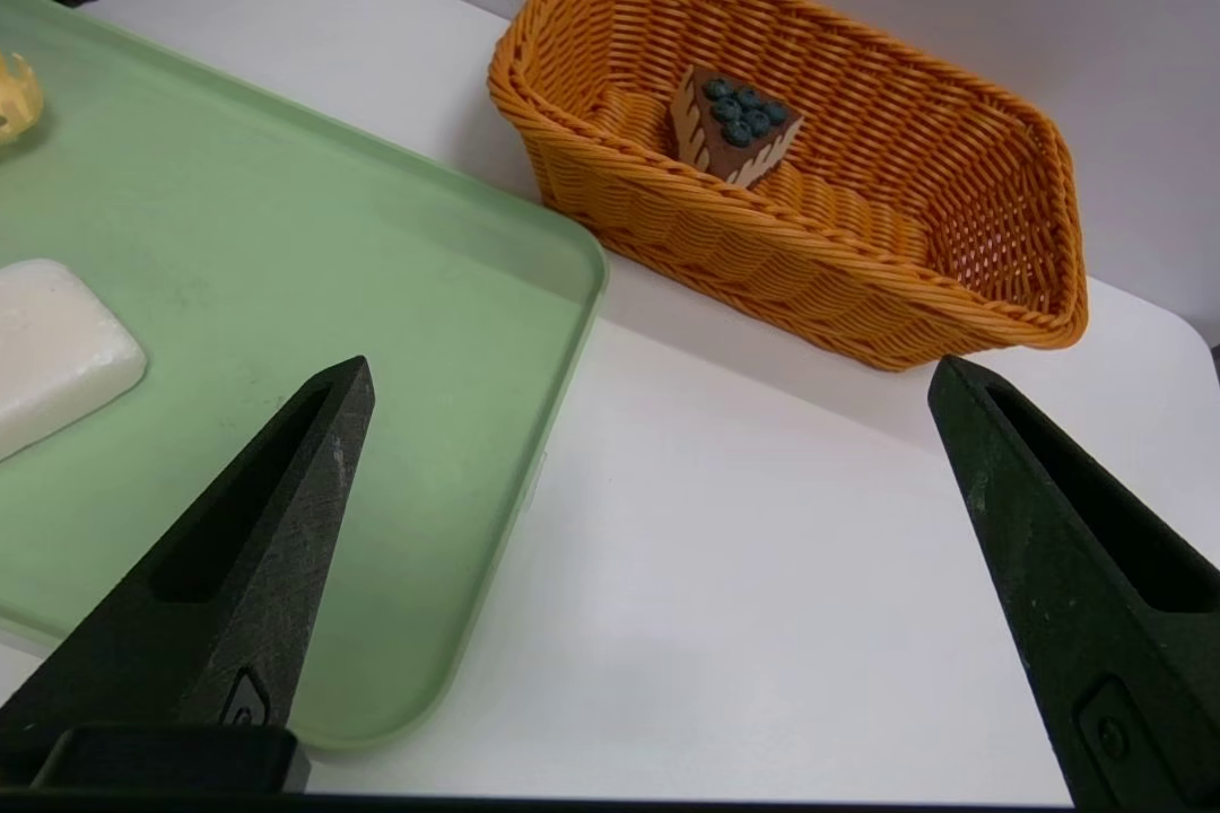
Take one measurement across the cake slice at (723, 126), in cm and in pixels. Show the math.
Physical size ≈ 6.9 cm
Edges: (672, 101), (782, 156)
Apparent size = √((782 - 672)² + (156 - 101)²) = 123 px
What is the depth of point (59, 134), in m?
0.340
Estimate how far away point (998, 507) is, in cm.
9.9
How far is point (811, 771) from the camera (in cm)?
28.1
